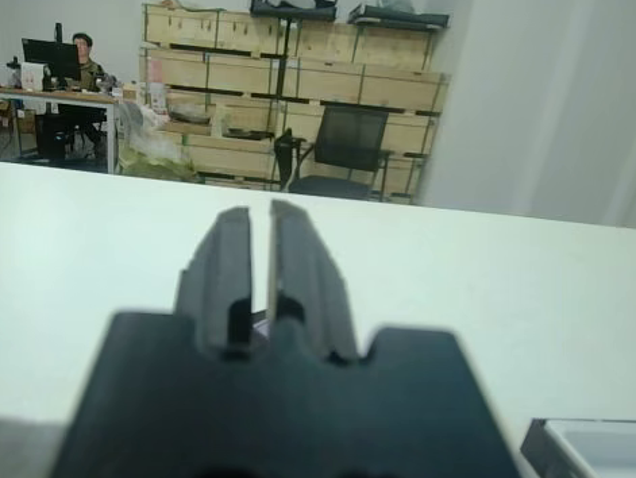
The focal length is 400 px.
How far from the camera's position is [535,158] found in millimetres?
2643

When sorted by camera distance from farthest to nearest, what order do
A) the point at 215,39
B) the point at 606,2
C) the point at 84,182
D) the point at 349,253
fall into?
the point at 215,39 > the point at 606,2 > the point at 84,182 > the point at 349,253

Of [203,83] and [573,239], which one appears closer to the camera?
[573,239]

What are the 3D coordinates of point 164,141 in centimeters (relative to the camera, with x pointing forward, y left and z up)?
(242.9, 97.2, 62.4)

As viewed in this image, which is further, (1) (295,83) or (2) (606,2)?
(1) (295,83)

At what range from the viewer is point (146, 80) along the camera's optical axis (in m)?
2.785

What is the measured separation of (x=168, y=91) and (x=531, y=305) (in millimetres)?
2980

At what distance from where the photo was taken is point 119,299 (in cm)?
30.3

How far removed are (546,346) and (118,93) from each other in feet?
10.923

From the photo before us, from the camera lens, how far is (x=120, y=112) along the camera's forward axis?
2572mm

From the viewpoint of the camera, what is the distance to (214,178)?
284.1cm

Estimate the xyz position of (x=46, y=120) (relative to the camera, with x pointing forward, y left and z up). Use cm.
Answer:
(301.8, 222.5, 98.1)

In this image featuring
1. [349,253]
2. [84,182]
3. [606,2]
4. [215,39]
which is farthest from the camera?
[215,39]

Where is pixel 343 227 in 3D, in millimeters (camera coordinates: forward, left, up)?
(566, -35, 16)

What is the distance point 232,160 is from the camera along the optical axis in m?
2.830

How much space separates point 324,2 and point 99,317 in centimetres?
305.5

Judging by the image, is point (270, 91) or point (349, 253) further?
point (270, 91)

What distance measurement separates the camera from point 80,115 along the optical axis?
3.077 meters

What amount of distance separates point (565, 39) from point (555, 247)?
2379 mm

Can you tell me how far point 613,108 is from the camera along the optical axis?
2.501m

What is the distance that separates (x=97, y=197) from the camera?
543mm

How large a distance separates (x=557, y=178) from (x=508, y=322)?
2657 mm

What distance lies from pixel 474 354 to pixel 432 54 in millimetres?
3066
